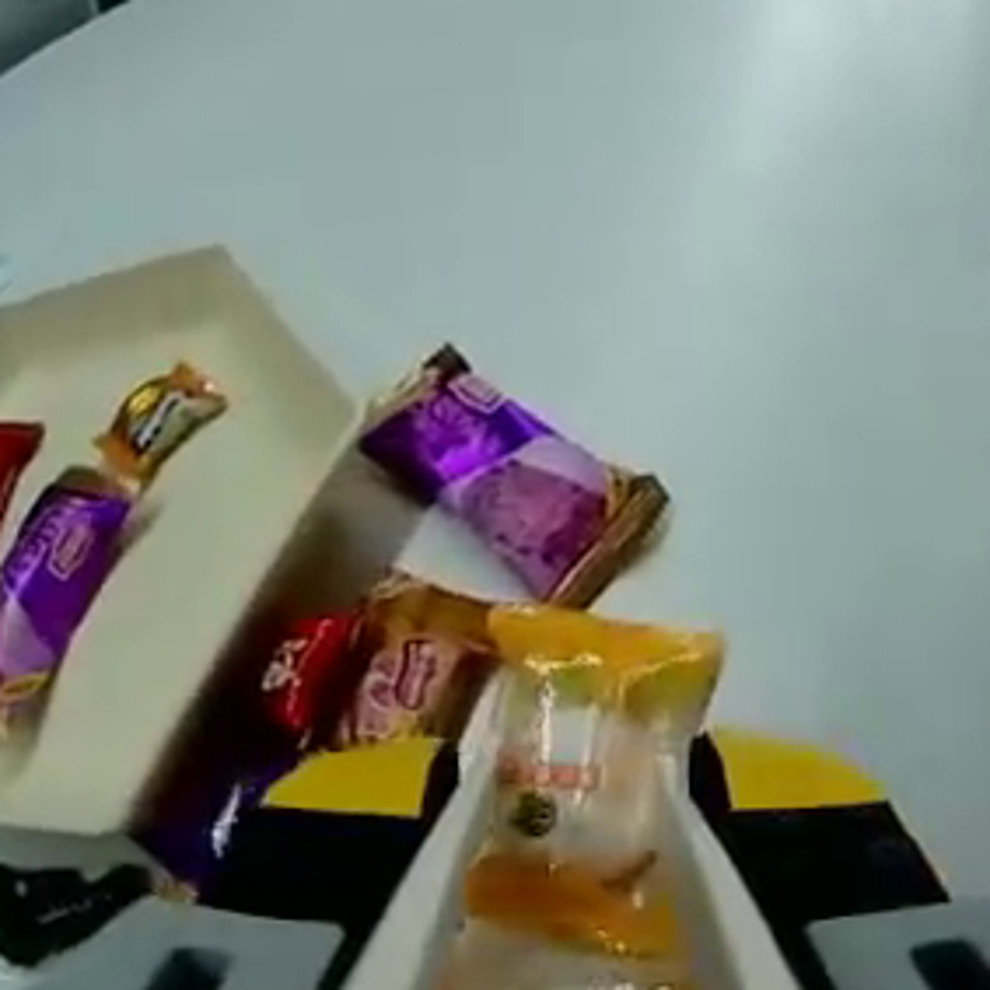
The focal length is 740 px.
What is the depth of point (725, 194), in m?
0.296
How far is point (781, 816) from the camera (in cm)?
7.6
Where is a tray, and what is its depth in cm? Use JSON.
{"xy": [218, 529], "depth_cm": 18.9}
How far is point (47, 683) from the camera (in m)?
0.155
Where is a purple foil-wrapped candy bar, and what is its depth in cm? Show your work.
Pixel: (561, 512)
Endpoints: (472, 530), (550, 427)
Size in the image = sqrt((550 - 472)**2 + (530 - 427)**2) = 129 px
True size ~ 3.3 cm
Distance = focal length * true size / size in the image = 740 * 3.3 / 129 = 18.9 cm
